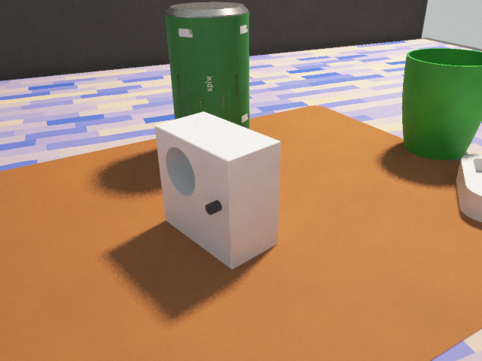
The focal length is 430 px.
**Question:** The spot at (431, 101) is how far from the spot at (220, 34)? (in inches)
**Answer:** 6.8

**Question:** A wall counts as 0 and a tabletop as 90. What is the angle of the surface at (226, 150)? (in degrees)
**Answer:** 90

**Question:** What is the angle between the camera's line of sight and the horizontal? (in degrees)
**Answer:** 28

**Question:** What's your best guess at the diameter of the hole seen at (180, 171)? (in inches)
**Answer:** 1.2

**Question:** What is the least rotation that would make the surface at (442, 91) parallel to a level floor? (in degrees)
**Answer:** 87

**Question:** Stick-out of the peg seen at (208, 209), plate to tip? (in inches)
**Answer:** 0.3

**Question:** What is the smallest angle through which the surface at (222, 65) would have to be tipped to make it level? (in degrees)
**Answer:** 90

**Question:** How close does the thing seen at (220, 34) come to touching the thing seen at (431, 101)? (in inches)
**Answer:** 5.1

